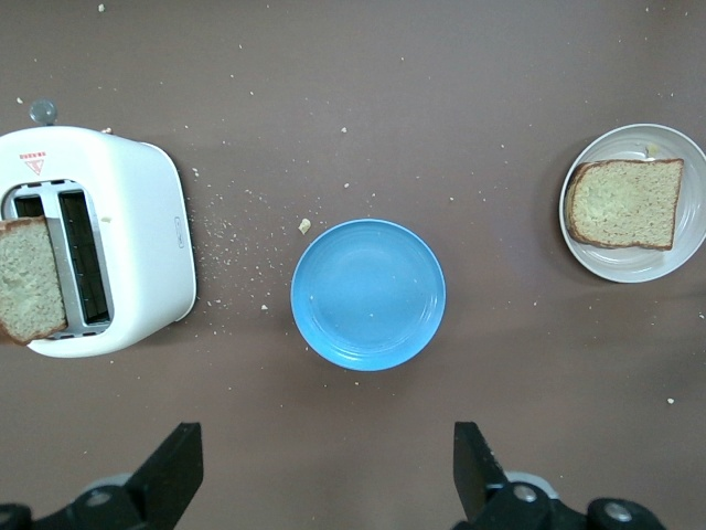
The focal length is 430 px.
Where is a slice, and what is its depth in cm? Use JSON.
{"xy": [621, 201], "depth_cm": 53.2}
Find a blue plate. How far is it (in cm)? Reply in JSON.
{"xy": [368, 289], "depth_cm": 56.3}
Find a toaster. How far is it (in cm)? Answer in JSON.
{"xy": [106, 190], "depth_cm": 39.3}
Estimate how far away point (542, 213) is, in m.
0.556
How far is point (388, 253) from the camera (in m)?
0.554
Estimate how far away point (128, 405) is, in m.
0.591
